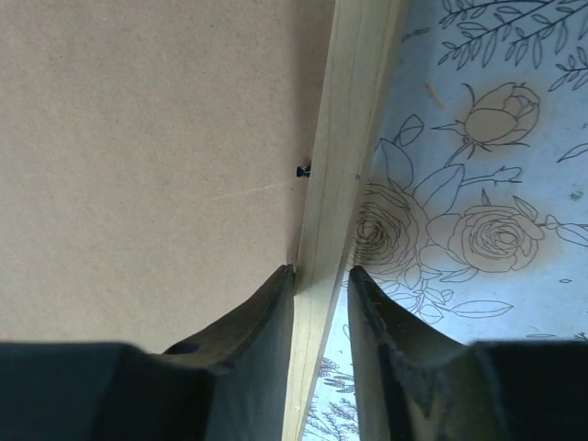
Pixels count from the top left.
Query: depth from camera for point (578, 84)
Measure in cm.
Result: The depth is 9.2cm.
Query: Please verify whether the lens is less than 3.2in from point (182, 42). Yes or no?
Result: No
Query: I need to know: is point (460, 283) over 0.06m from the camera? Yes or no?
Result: Yes
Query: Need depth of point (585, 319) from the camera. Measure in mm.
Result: The camera is 123mm from point (585, 319).
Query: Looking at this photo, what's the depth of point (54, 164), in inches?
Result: Close to 7.7in.
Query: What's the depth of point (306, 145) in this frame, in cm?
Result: About 13.2cm.
